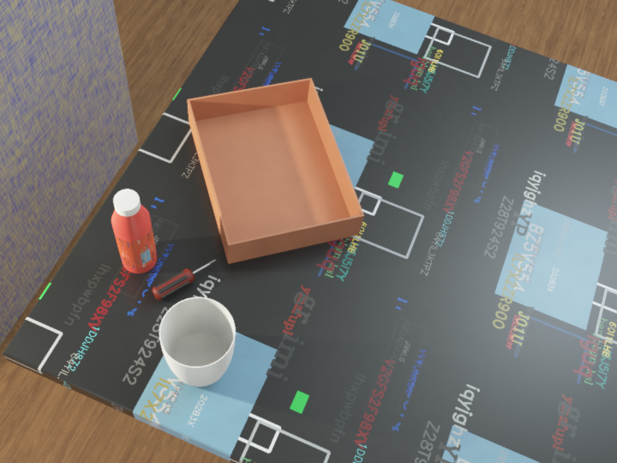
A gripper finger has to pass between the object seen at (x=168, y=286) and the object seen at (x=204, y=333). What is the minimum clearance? 5 cm
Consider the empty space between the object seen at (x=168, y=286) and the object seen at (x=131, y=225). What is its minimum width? 3 cm
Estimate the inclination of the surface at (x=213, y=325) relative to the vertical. 7°
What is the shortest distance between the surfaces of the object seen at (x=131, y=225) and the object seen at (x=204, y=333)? 10 cm
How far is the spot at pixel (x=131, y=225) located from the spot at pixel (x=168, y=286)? 11 cm
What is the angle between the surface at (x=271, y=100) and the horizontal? 90°
